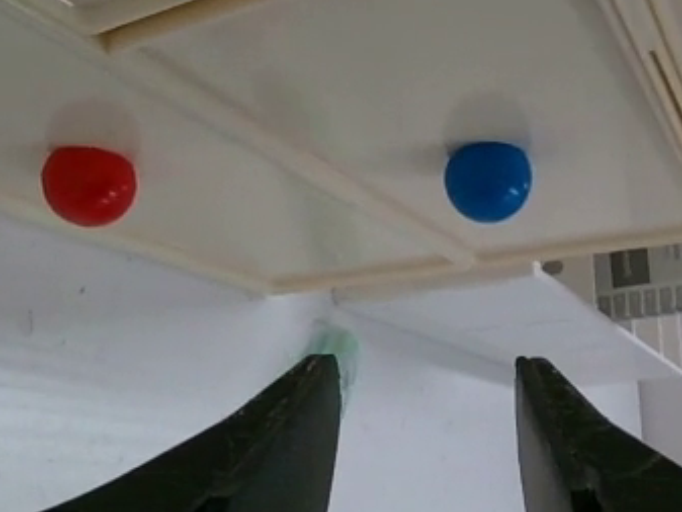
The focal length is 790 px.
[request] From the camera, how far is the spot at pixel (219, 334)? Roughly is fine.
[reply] 27 centimeters
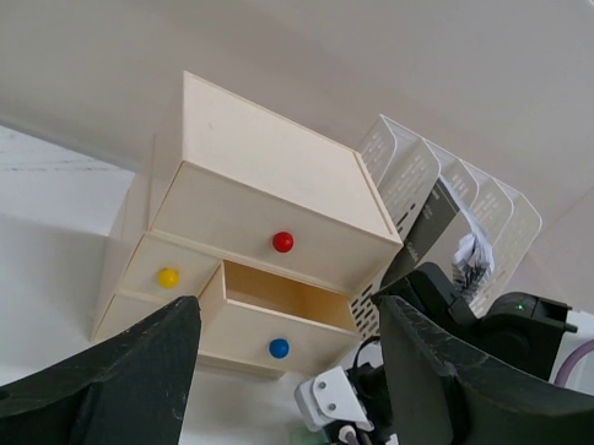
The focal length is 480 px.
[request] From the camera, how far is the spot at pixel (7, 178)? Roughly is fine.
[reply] 59 centimeters
